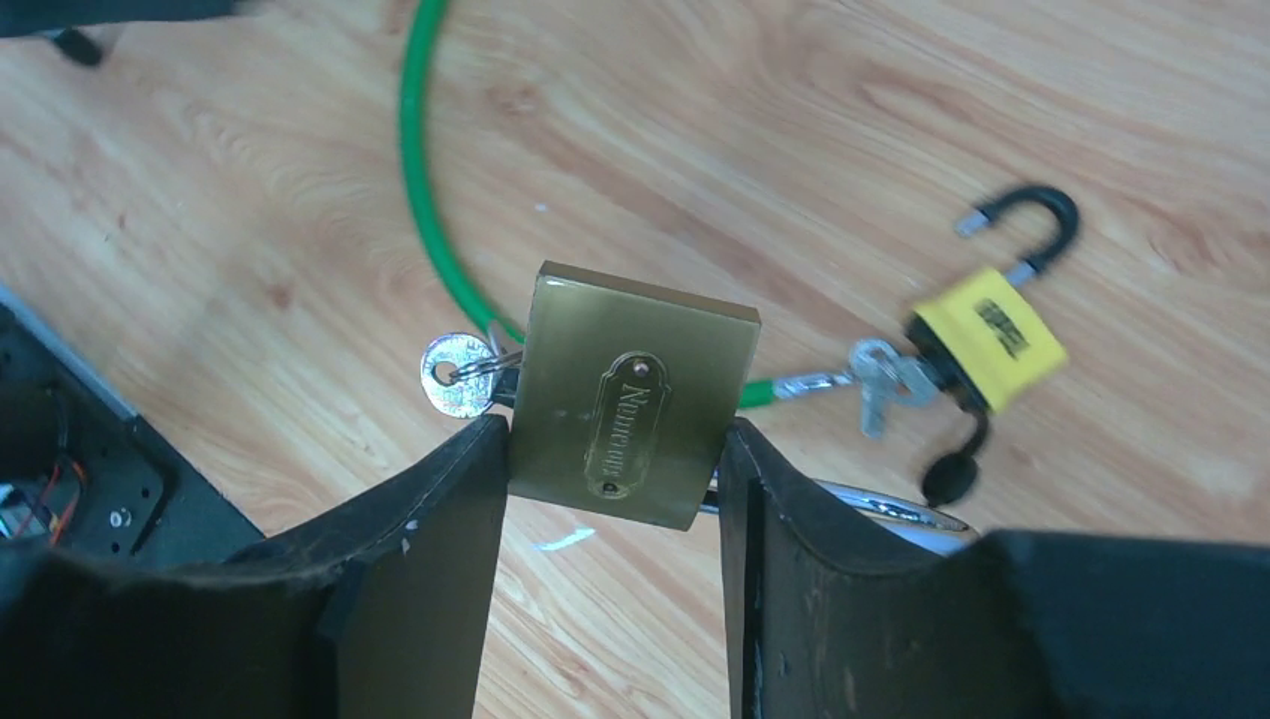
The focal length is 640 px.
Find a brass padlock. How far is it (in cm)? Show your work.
Position in the image: (637, 348)
Endpoints: (520, 375), (729, 422)
Apparent size = √((729 - 520)² + (422 - 375)²) = 214 px
Real size ≈ 4.4 cm
Depth = focal length · real size / apparent size = 640 · 4.4 / 214 = 13.2 cm
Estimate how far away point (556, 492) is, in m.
0.144
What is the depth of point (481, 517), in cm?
13.0
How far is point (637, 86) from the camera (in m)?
0.301
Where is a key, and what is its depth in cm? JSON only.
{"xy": [460, 397], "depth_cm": 14.5}
